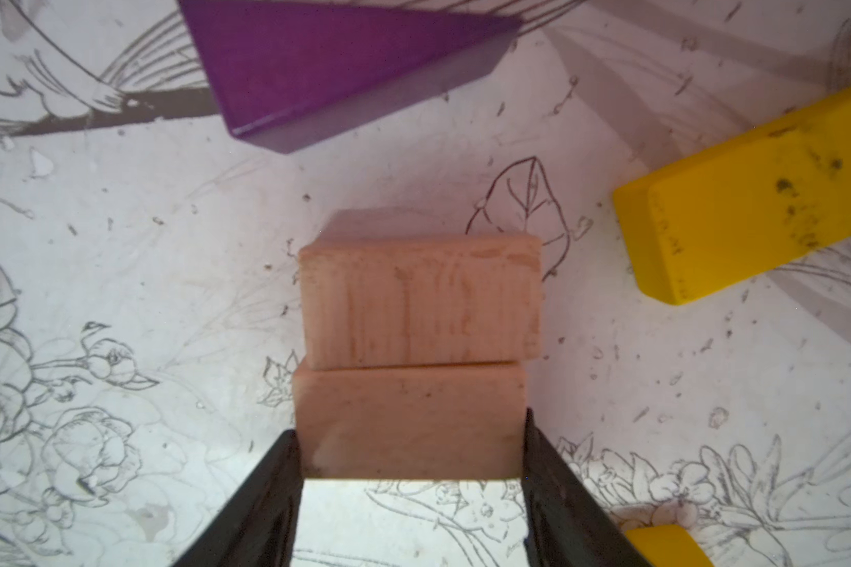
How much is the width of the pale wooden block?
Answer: About 2.8 centimetres.
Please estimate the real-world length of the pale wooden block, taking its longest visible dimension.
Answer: About 5.9 centimetres.
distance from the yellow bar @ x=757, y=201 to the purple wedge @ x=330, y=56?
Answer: About 10.2 centimetres.
